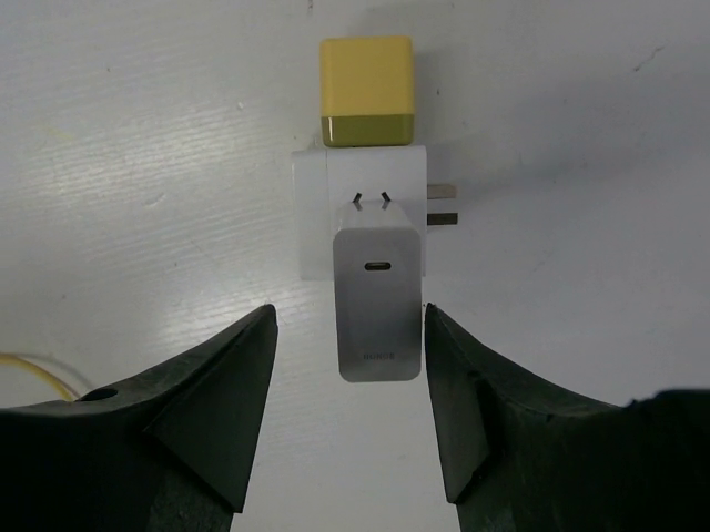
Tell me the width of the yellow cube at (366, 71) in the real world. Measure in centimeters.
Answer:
3.9 centimeters
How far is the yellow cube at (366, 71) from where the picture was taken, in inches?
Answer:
7.1 inches
